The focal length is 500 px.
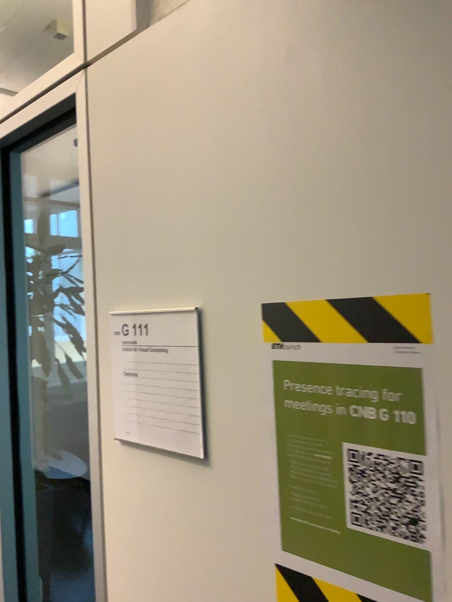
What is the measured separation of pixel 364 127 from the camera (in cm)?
54

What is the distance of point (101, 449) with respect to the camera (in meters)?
0.89

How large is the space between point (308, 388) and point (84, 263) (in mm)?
517

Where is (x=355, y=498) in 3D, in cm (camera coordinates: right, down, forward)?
(14, 22, 54)

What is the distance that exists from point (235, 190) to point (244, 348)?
0.68 ft

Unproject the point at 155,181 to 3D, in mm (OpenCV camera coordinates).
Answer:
(-107, -174, 774)

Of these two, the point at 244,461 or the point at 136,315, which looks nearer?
the point at 244,461

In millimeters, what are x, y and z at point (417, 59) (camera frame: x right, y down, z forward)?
(189, -232, 496)

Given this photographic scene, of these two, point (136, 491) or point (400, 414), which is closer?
point (400, 414)

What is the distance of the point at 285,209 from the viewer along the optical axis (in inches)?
24.0

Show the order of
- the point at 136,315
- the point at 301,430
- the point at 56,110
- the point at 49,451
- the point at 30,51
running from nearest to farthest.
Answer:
the point at 301,430 → the point at 136,315 → the point at 56,110 → the point at 30,51 → the point at 49,451

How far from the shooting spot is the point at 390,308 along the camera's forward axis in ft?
1.71

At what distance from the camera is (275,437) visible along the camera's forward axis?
622 mm

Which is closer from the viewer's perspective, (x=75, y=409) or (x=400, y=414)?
(x=400, y=414)

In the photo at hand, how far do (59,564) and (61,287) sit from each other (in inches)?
79.0

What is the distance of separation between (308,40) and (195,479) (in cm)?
59

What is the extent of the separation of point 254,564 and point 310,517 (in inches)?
4.9

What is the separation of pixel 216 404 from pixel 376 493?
242 millimetres

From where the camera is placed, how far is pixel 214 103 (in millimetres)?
684

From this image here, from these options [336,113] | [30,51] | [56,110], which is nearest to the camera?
[336,113]

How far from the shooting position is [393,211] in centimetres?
51

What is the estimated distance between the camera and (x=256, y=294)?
2.10ft

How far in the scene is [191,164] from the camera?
717 millimetres
